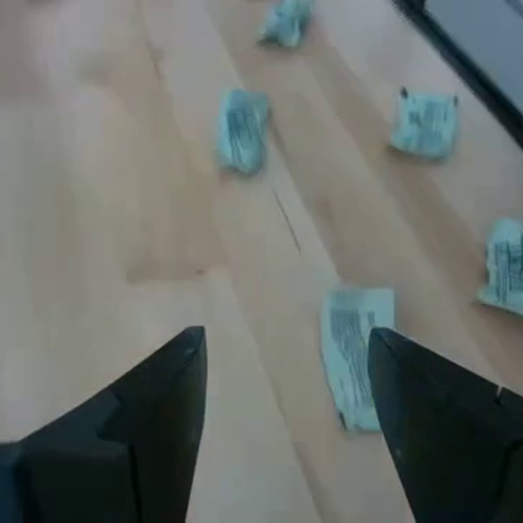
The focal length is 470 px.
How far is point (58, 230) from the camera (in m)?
0.203
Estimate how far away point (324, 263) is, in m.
0.208
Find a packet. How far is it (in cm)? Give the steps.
Location: (355, 369)
Endpoints: (358, 288), (358, 430)
Apparent size = 430 - 288 = 142 px
True size ≈ 5.8 cm
Depth = focal length * true size / apparent size = 470 * 5.8 / 142 = 19.2 cm
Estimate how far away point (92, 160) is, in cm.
22.7
